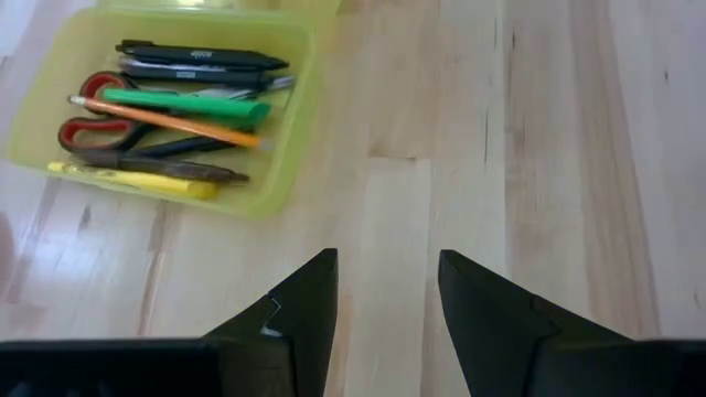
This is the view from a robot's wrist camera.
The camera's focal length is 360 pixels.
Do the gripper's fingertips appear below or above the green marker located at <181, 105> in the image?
Below.

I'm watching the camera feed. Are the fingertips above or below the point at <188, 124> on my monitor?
Below.

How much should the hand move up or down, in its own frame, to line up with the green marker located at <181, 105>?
3.3 cm up.

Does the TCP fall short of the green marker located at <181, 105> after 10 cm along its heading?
Yes.

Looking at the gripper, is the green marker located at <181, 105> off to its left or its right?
Left.

